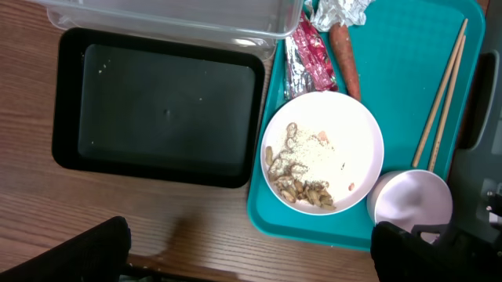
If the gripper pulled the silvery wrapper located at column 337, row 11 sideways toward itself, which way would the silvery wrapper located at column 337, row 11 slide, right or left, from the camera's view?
Left
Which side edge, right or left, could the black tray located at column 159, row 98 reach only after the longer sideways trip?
Right
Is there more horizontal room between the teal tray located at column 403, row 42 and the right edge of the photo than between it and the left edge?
No
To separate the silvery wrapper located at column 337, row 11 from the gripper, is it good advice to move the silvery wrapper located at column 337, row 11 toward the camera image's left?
No
